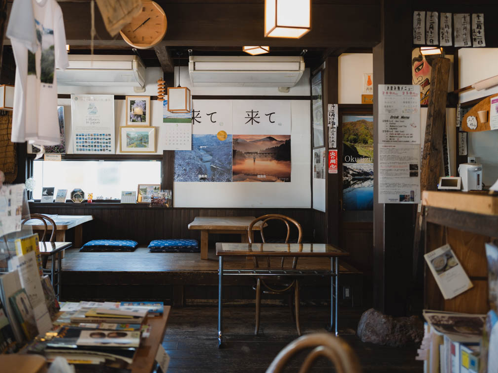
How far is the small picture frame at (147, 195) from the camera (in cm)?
609.8
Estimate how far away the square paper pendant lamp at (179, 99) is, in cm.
528.9
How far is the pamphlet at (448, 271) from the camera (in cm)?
175.5
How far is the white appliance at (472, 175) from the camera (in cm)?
459.8
